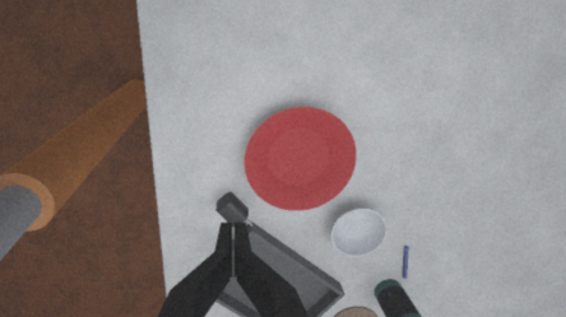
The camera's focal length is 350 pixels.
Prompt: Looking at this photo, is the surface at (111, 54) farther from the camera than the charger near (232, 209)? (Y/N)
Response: Y.

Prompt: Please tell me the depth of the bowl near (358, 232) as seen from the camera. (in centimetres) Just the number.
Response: 56.7

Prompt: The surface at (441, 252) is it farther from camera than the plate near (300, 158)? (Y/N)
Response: Y.

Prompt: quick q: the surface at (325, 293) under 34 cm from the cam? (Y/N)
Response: N.

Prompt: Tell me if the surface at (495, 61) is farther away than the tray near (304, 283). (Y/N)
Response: N.

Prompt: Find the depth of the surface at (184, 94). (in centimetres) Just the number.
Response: 44.6

